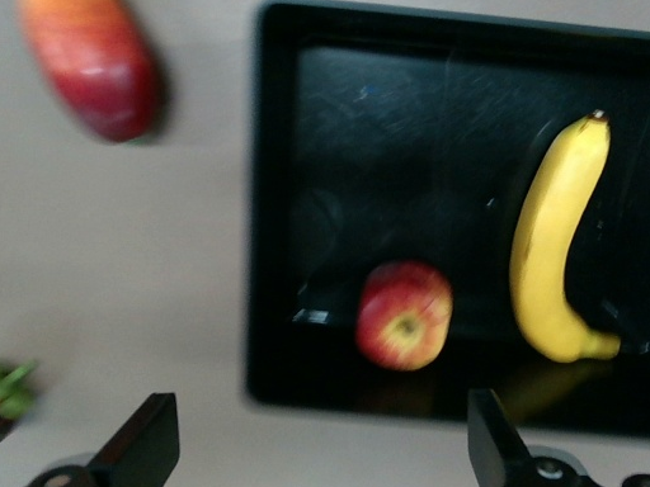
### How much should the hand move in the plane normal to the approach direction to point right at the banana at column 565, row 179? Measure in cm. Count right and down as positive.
(+15.0, -7.2)

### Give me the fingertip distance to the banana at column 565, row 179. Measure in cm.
23.9

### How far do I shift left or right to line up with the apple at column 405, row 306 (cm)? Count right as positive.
+4.2

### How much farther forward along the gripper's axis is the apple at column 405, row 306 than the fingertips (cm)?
16.3

